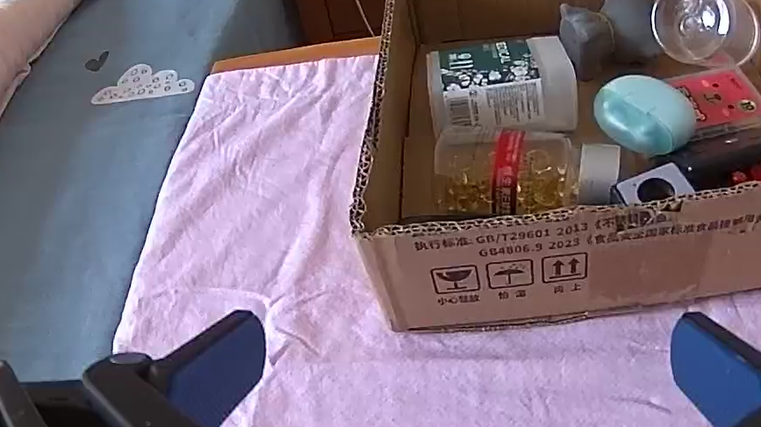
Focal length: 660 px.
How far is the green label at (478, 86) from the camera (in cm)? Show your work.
Actual size: about 5.5 cm
Endpoints: (441, 91), (541, 79)
Apparent size = sqrt((541 - 441)^2 + (91 - 79)^2) = 101 px
Distance = focal length * actual size / apparent size = 660 * 5.5 / 101 = 35.9 cm
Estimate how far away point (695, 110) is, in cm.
36.7
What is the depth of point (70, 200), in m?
0.527
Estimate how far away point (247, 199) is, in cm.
39.3
